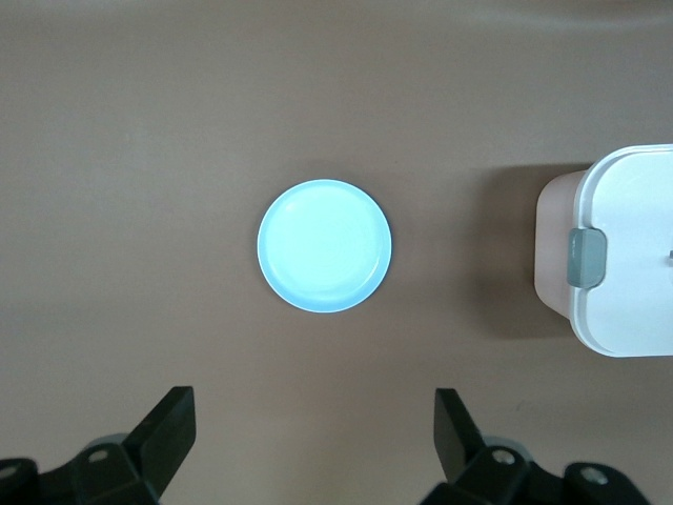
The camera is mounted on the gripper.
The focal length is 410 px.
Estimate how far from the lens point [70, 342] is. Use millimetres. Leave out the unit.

585

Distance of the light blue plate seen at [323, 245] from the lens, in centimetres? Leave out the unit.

57.2

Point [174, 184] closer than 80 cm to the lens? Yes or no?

Yes

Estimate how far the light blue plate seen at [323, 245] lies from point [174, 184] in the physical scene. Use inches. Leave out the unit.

8.7

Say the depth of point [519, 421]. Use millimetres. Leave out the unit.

635

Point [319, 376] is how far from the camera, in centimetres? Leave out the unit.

60.9

